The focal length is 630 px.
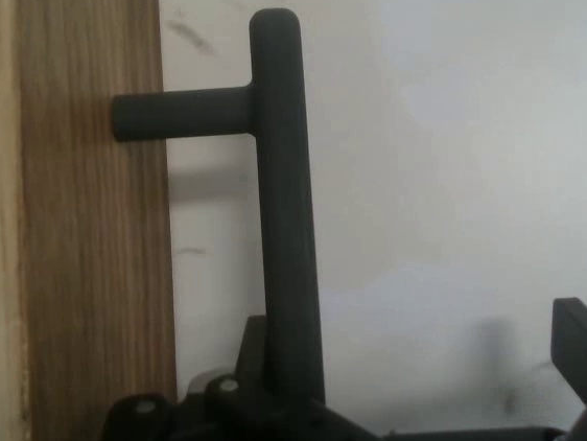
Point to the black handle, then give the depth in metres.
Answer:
[285, 209], 0.156 metres

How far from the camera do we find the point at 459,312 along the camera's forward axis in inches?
9.22

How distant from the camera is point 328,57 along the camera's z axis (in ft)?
0.812

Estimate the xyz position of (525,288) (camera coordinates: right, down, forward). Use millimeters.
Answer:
(85, 25, 233)

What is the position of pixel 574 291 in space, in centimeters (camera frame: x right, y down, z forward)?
(10.2, 2.6, 23.1)

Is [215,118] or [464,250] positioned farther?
[464,250]

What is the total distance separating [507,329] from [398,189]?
6.5cm

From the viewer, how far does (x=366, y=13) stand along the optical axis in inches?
9.76

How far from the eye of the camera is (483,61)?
0.242m

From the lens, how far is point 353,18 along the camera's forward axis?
0.248 meters

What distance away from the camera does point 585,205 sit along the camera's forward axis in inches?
9.19

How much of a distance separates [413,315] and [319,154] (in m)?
0.071

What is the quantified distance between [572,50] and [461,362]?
0.407ft

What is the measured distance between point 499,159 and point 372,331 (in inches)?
3.17

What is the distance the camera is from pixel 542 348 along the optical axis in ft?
0.755

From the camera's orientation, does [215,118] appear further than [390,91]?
No

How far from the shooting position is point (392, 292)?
0.237 meters
